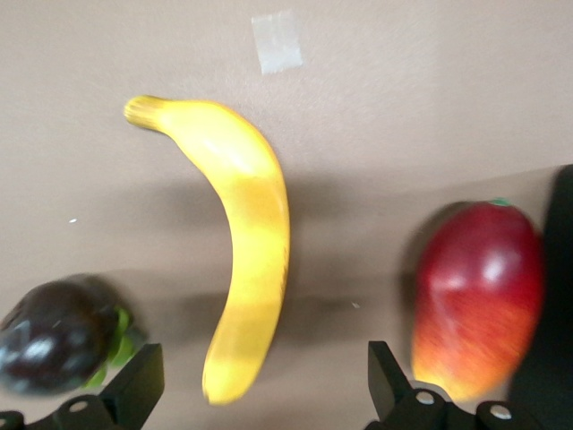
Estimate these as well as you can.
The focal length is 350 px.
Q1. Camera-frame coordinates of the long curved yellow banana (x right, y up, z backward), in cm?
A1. (-2.8, 3.2, -17.9)

